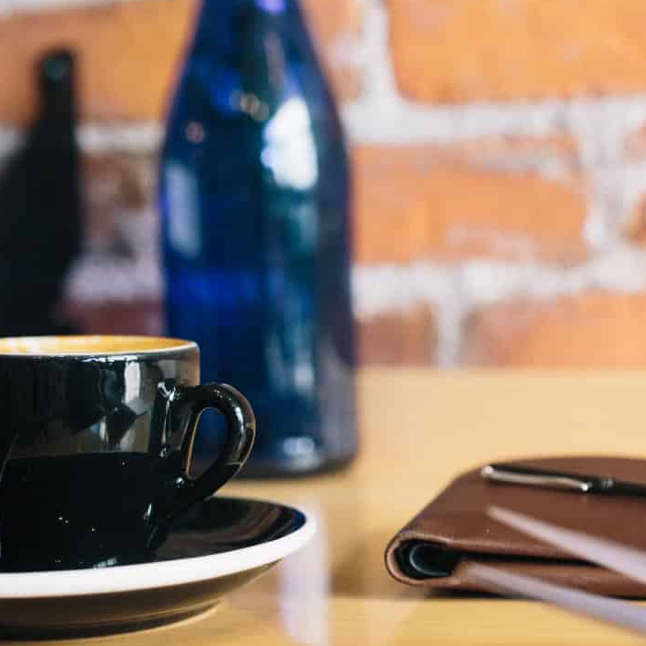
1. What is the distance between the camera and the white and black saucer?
18.8in.
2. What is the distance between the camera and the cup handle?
21.0in.
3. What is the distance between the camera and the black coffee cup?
20.2in.
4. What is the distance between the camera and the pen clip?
24.2in.
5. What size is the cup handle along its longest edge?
1.7in.
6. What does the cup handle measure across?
1.0in.
